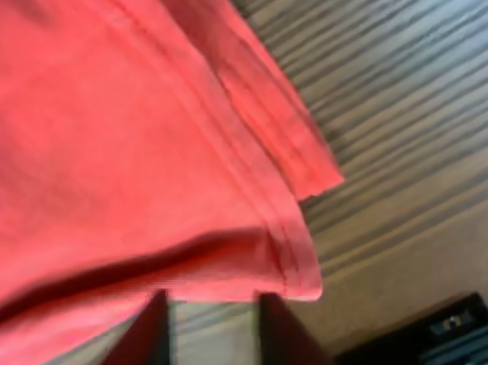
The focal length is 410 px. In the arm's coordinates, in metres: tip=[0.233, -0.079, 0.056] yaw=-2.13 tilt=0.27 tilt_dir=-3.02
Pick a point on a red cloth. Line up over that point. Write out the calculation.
Red cloth: pixel (78, 154)
Spot straight below the gripper: (192, 148)
Error right in the image ≈ -0.040 m
Error up in the image ≈ 0.001 m
Image right, in the arm's axes = (cos(yaw), sin(yaw)) = (cos(-2.13), sin(-2.13)) = (-0.531, -0.848)
Image up, in the arm's axes = (-sin(yaw), cos(yaw)) = (0.848, -0.531)
Move = error right × image right + error up × image up = -0.040 × (-0.531, -0.848) + 0.001 × (0.848, -0.531) = (0.022, 0.033) m
Goal = tip + move = (0.233, -0.079) + (0.022, 0.033) = (0.255, -0.046) m
Distance to move = √(0.022² + 0.033²) = 0.040 m
Lined up to begin with (within 0.02 m)? 0.040 ≥ 0.02, so no
